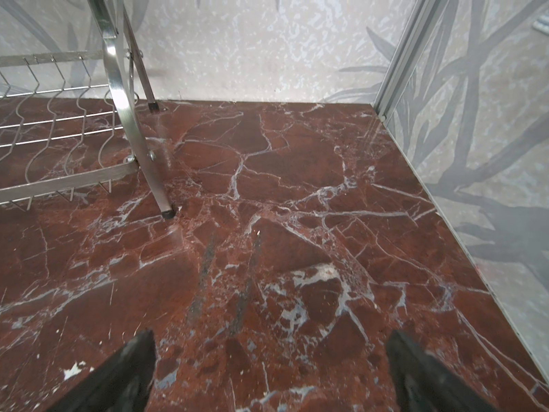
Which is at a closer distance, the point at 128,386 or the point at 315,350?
the point at 128,386

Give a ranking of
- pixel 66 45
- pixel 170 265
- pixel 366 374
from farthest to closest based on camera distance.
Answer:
pixel 66 45 → pixel 170 265 → pixel 366 374

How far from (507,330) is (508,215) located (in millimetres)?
129

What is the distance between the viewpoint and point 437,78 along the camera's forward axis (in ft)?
1.271

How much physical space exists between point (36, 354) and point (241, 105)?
40.6 cm

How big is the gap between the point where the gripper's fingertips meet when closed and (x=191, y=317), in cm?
14.9

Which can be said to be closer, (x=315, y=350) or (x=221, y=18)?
(x=315, y=350)

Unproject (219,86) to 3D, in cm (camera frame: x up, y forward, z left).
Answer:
(22.0, 45.4, 11.0)

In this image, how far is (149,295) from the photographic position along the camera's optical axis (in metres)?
0.222

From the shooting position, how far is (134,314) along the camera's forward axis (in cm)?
21.0

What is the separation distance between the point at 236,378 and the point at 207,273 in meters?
0.092

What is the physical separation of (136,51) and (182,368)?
391mm

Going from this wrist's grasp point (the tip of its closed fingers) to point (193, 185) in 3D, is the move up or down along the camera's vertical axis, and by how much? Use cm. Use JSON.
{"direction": "up", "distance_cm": 7.7}

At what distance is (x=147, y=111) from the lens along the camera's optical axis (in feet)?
1.304

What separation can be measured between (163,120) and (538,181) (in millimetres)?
504

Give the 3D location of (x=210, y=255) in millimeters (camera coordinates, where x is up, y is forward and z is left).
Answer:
(-51, 253, 71)

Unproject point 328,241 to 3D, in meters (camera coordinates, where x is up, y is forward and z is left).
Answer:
(-0.040, 0.277, -0.063)

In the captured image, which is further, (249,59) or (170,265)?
(249,59)

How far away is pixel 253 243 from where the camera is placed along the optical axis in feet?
0.871

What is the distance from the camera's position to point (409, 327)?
0.750 feet

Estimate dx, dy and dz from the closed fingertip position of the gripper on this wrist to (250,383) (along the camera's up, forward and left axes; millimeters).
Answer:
(-85, 95, 16)

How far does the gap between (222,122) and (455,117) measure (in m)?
0.365

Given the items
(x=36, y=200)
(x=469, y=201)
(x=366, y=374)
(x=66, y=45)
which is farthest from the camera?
(x=66, y=45)

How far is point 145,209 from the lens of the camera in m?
0.280

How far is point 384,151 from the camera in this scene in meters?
0.390

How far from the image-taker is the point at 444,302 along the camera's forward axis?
0.247 m

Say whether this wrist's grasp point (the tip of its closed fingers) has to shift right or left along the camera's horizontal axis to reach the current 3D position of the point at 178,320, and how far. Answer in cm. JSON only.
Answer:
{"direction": "left", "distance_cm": 8.5}
